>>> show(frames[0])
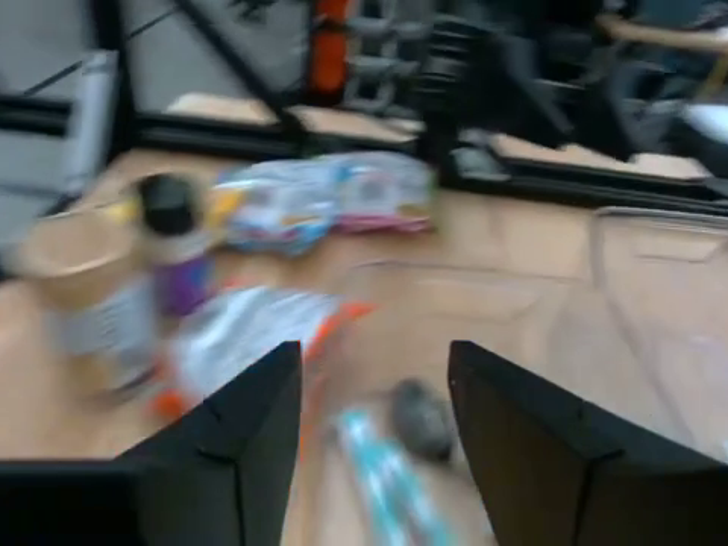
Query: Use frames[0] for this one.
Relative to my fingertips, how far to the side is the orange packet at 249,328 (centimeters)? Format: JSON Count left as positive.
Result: {"left_cm": 6.0}
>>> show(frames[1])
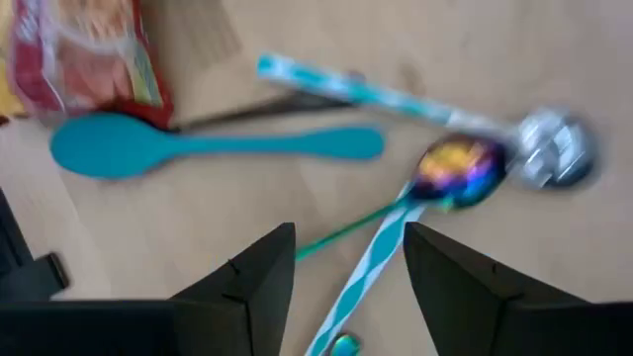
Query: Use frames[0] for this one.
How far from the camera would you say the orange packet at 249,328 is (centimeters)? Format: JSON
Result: {"estimate_cm": 31.5}
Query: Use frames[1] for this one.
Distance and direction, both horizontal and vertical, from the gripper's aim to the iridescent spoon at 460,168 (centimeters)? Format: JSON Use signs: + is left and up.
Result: {"left_cm": -5.7, "up_cm": 0.8}
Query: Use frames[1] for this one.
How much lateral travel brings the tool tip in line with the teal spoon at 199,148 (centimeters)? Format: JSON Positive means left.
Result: {"left_cm": 7.6}
